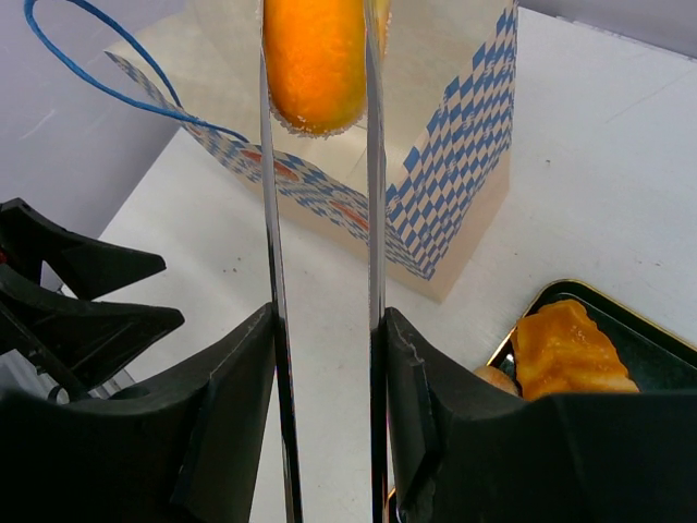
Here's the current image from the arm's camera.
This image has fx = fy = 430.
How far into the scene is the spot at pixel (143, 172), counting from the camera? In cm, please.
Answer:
72.4 centimetres from the camera.
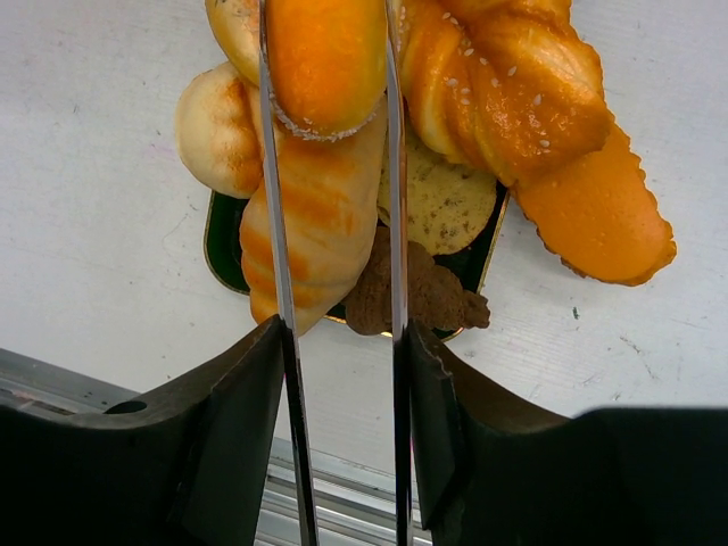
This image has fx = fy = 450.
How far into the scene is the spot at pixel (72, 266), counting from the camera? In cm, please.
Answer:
34.2 centimetres from the camera.
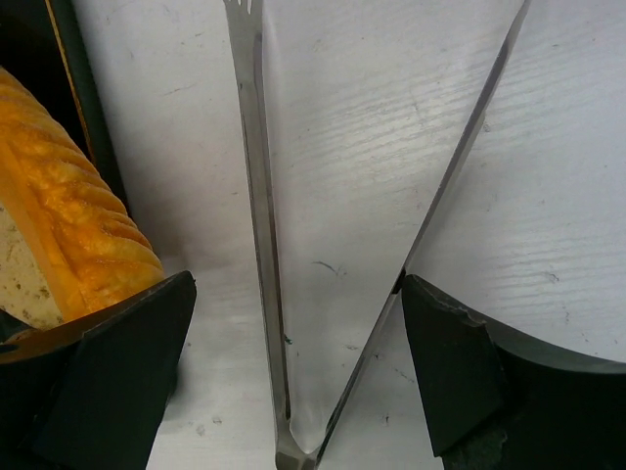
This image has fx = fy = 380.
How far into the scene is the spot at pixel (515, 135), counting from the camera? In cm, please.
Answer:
15.0 centimetres from the camera.
